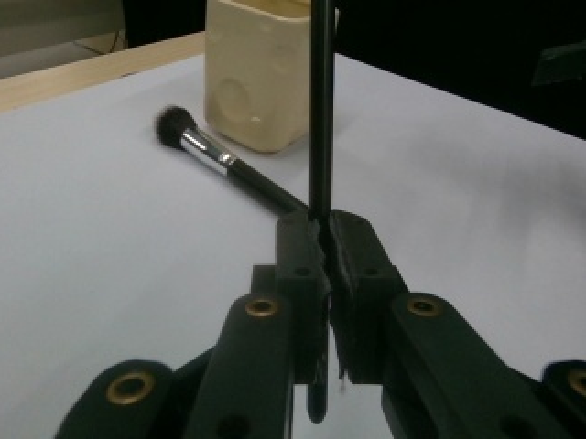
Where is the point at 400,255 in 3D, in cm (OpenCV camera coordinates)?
(7.2, 2.4, 27.1)

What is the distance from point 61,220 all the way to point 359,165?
0.234 m

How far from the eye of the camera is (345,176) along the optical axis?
332 millimetres

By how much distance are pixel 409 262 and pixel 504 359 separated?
7.8cm

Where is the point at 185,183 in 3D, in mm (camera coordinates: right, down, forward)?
(-78, -26, 288)

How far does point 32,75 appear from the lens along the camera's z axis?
1.342 ft

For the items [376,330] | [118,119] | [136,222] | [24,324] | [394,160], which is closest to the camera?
[376,330]

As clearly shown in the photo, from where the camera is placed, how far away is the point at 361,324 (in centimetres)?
7.4

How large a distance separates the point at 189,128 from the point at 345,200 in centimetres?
13.3

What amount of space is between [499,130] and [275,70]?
30.5 cm

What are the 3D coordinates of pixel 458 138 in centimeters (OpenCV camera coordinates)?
(17.6, -8.7, 42.7)

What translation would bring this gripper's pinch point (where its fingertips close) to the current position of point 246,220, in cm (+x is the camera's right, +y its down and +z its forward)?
(-3.8, -0.7, 15.5)

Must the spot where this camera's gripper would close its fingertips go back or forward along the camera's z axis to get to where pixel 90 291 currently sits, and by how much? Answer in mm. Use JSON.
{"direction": "forward", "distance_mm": 92}

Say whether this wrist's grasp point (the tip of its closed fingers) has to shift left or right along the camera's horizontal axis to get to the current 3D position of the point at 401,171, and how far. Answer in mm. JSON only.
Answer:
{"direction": "right", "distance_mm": 90}

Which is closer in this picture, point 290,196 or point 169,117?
point 290,196

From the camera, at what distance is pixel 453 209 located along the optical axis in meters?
0.324

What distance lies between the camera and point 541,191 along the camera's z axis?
1.227 ft

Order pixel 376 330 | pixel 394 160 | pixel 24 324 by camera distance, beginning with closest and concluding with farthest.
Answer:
pixel 376 330, pixel 24 324, pixel 394 160

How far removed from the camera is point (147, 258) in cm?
22.9

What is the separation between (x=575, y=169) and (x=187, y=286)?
41.7 centimetres

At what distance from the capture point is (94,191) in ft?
0.864

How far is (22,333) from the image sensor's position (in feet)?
0.595

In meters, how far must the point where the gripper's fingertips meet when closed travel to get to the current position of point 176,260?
0.141

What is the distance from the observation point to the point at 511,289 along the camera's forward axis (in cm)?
26.6

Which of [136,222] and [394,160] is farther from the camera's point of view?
[394,160]

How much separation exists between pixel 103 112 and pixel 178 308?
0.719 ft
